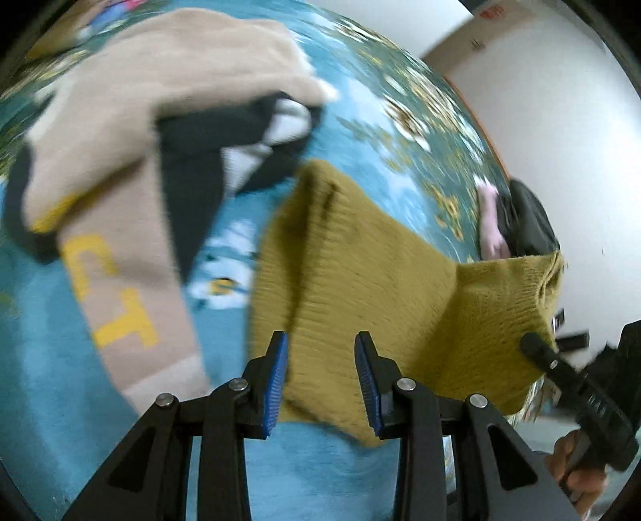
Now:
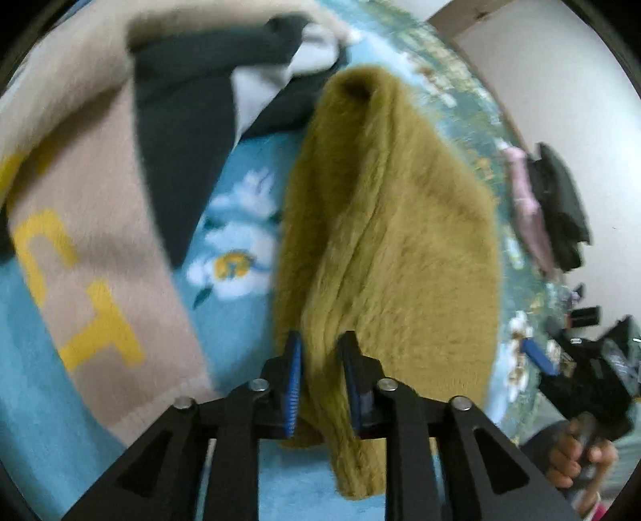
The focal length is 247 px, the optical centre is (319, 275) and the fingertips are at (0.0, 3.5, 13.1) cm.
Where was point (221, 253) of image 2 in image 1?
[214, 278]
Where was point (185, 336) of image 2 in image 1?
[186, 330]
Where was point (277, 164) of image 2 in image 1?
[256, 218]
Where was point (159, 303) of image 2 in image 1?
[170, 307]
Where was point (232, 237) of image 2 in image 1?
[222, 267]
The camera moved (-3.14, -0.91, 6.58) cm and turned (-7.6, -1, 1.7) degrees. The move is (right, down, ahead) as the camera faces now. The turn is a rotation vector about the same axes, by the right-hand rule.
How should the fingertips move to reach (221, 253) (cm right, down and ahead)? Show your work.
Match in image 1: (214, 278)
Lens distortion: small
Corrected for the turn = (214, 278) rotated by (7.6, 1, -1.7) degrees = (218, 248)
Shift in y = 248 - 253 = -5 px, too small to triangulate
Depth by eye ≈ 14.5 cm
Right of the camera ≈ -6.1 cm
Down from the camera ≈ -1.3 cm
Offset = (right, down, depth) - fingertips = (-6.1, -1.3, 14.5) - (0.0, 3.5, 13.1) = (-6.1, -4.8, 1.4) cm
Would the fingertips close on that exact spot? no
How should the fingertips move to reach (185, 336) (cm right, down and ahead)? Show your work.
Match in image 1: (186, 330)
Lens distortion: too large to triangulate
Depth by eye ≈ 12.0 cm
Right of the camera ≈ -7.5 cm
Down from the camera ≈ 3.4 cm
Offset = (right, down, depth) - fingertips = (-7.5, 3.4, 12.0) - (0.0, 3.5, 13.1) = (-7.5, -0.1, -1.1) cm
Would the fingertips close on that exact spot? no
